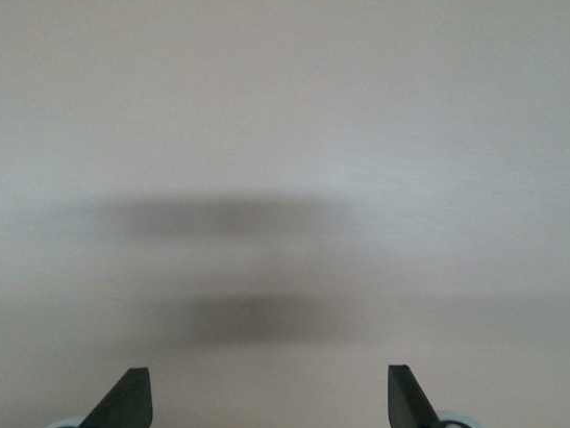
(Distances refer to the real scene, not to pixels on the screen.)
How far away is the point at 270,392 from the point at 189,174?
0.18 metres

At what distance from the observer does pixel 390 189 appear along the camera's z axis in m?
0.29

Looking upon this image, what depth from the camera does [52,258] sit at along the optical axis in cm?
31.5

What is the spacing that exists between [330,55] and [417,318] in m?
0.20

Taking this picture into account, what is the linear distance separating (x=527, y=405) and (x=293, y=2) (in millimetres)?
345

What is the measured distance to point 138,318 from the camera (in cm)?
31.0

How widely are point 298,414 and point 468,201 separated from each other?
8.02 inches

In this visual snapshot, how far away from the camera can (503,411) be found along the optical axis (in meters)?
0.29

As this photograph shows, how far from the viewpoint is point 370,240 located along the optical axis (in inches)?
11.63

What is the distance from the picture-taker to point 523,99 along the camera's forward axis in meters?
0.29

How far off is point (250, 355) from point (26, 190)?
0.21 metres

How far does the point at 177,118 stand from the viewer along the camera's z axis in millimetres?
307

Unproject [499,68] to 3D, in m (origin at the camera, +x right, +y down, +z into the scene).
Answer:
(0.155, -0.106, 0.288)

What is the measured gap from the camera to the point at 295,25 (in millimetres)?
300

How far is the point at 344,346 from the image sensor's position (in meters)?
0.30

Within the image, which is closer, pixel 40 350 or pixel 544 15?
pixel 544 15

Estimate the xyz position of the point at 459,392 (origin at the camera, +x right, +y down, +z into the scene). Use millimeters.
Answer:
(129, 133, 290)

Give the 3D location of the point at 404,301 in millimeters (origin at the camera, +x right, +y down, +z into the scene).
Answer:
(89, 65, 293)

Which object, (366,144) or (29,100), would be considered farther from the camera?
(29,100)

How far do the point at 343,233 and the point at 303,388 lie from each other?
12.1 cm
